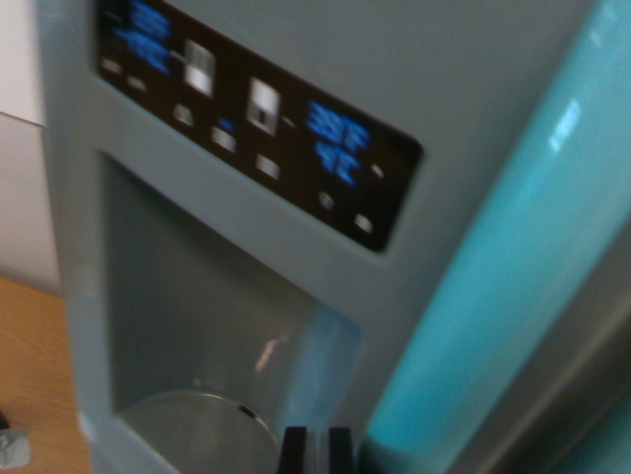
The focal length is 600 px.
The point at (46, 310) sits 58.2 centimeters from the camera.
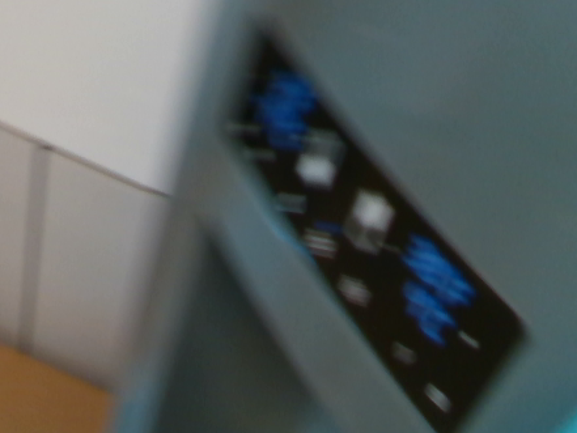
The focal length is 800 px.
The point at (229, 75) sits 21.4 centimeters from the camera.
